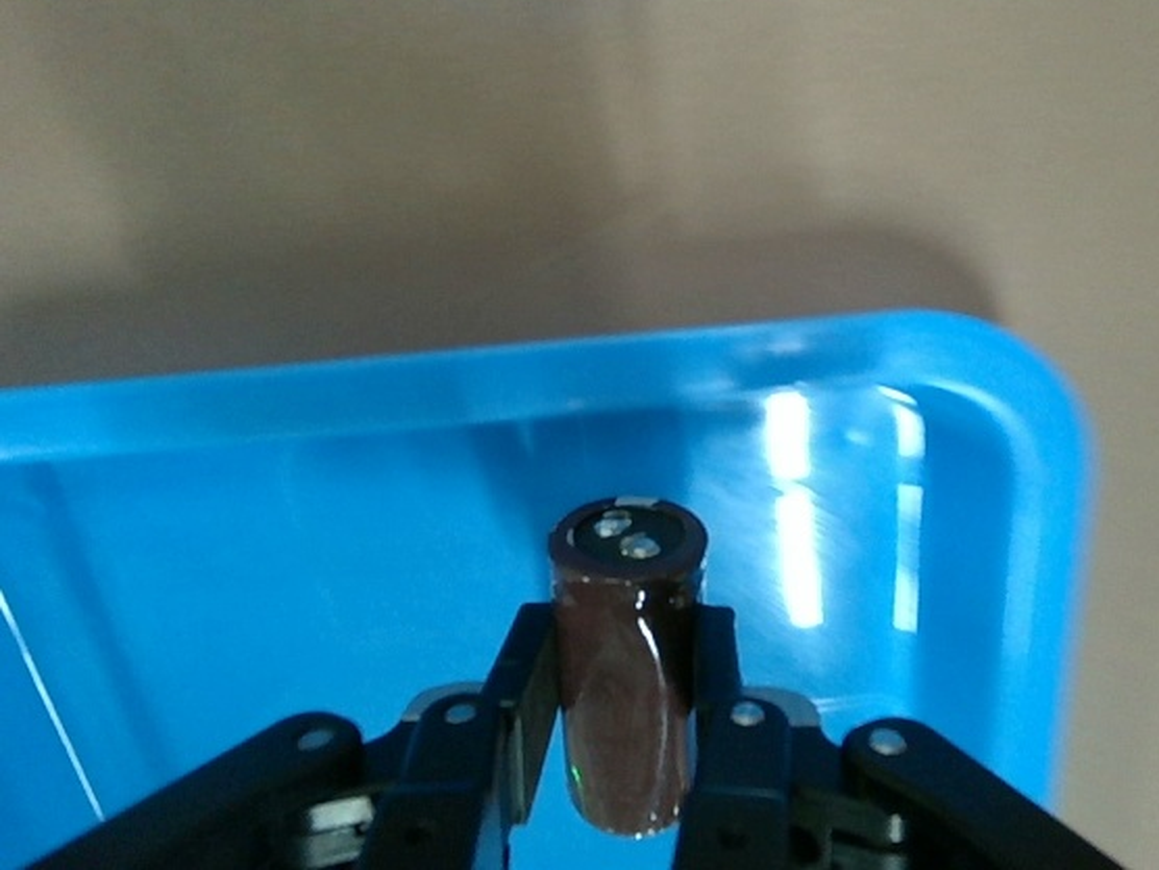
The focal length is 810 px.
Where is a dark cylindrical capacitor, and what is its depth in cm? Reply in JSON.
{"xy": [628, 556], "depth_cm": 14.6}
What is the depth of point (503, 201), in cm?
16.1
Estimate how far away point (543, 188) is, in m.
0.160
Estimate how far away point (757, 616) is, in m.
0.195
